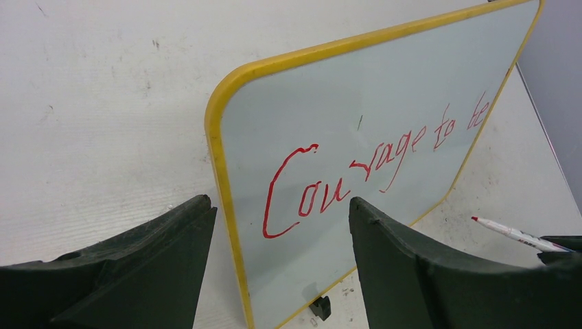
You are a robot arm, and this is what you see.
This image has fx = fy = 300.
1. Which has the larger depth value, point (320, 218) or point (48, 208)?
point (48, 208)
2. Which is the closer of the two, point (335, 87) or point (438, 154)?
point (335, 87)
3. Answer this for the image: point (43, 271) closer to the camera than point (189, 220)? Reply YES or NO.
YES.
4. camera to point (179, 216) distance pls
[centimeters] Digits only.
11.0
